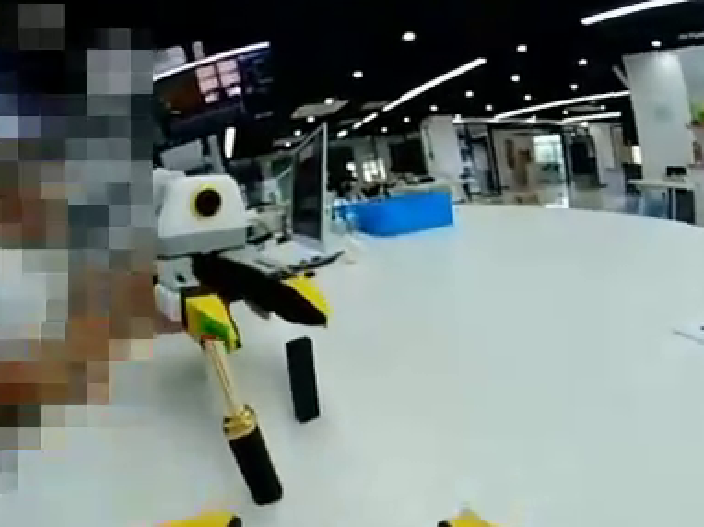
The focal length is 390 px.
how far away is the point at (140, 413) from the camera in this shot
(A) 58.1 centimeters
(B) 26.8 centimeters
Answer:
B
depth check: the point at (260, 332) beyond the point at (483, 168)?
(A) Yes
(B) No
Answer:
B
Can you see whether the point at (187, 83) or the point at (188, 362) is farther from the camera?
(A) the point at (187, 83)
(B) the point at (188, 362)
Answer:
A
